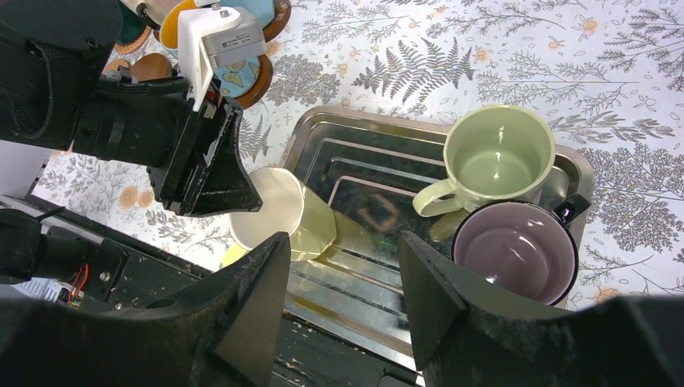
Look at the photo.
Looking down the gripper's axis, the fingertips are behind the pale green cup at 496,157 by 18.8 centimeters.
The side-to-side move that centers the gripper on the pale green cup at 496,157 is 16.1 centimeters right.
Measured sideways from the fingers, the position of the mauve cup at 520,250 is 17.1 centimeters right.
